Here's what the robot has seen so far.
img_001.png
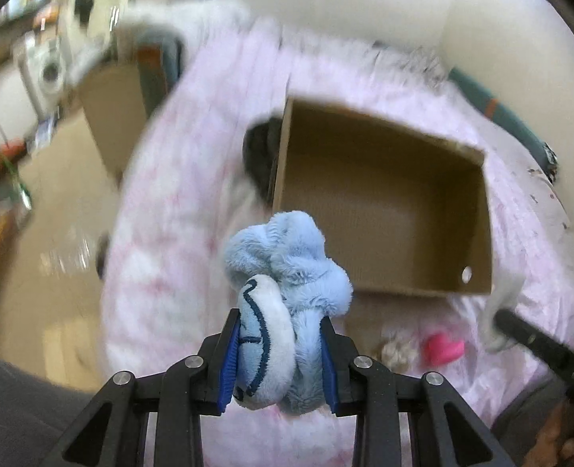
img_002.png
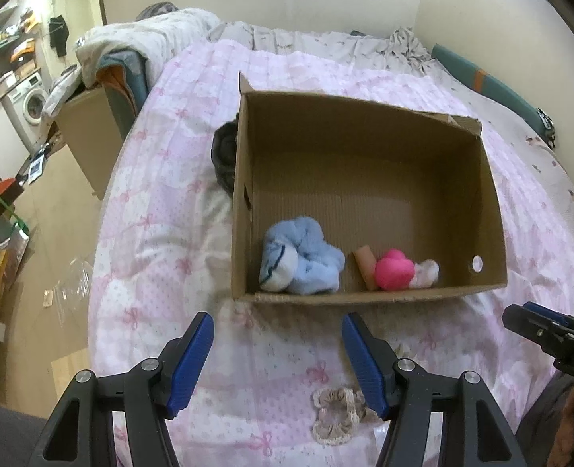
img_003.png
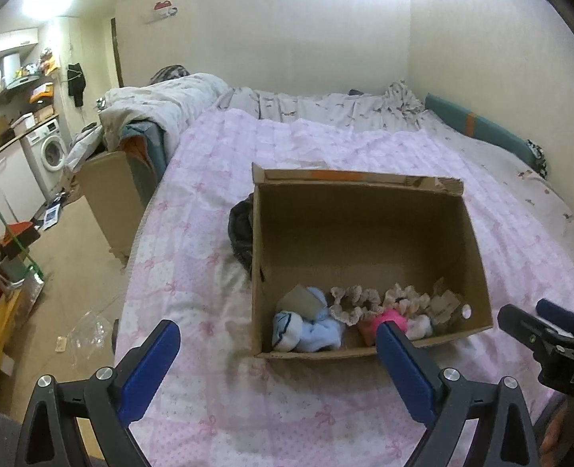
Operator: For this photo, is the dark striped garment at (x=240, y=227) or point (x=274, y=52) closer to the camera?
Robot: The dark striped garment at (x=240, y=227).
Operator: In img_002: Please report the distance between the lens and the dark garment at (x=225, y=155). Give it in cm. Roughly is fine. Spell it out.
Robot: Thirty-two centimetres.
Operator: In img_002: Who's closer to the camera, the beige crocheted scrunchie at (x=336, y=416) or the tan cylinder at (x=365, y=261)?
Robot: The beige crocheted scrunchie.
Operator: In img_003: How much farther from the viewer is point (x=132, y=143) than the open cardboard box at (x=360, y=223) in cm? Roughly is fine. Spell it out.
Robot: Eight centimetres.
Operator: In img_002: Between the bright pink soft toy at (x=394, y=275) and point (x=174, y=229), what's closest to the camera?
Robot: The bright pink soft toy at (x=394, y=275).
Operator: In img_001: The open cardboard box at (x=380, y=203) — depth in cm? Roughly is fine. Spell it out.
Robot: Thirty-three centimetres.
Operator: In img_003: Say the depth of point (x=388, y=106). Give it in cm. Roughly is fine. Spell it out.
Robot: One hundred thirty-one centimetres.
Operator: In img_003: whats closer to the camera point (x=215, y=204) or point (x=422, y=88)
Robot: Point (x=215, y=204).
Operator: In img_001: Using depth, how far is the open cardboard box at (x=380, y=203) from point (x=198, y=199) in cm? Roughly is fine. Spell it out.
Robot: Twenty-five centimetres.
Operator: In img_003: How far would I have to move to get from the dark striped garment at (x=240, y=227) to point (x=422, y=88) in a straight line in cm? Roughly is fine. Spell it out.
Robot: One hundred seventy-six centimetres.
